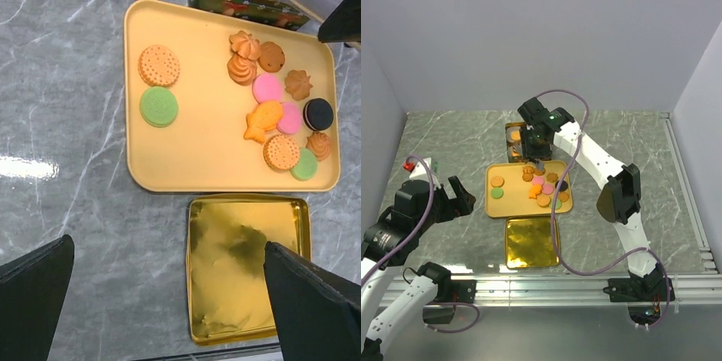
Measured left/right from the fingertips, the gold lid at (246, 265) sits 0.087 m right.
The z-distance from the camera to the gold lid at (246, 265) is 0.422 m.
